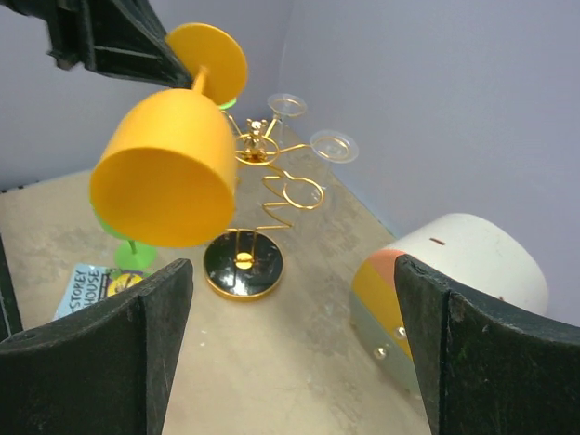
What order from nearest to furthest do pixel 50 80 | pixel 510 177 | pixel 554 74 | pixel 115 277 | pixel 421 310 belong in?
1. pixel 421 310
2. pixel 554 74
3. pixel 510 177
4. pixel 115 277
5. pixel 50 80

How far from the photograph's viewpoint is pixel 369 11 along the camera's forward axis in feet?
2.326

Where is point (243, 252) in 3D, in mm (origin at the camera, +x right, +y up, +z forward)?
(-91, -68, 710)

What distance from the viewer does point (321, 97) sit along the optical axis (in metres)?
0.903

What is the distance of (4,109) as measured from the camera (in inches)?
26.65

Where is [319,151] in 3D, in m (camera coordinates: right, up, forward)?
(0.040, 0.089, 0.498)

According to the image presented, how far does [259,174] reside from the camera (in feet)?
2.939

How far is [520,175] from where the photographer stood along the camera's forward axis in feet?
1.893

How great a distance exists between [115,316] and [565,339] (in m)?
0.093

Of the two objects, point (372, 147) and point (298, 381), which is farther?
point (372, 147)

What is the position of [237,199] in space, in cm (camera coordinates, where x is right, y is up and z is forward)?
(-11.8, 4.1, 82.9)

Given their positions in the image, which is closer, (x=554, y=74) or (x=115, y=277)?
(x=554, y=74)

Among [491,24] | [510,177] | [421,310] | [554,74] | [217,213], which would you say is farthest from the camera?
[510,177]

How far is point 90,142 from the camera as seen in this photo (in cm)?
82.0

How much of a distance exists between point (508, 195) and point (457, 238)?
16.9 cm

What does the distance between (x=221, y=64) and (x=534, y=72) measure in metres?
0.464

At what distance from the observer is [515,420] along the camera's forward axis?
0.229 feet

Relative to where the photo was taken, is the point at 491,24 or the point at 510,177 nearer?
the point at 491,24

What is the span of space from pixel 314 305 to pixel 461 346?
0.610 meters

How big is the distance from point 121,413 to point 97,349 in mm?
22

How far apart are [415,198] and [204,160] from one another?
2.131 feet

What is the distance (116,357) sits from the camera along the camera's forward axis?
0.086 meters

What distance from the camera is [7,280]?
620 mm
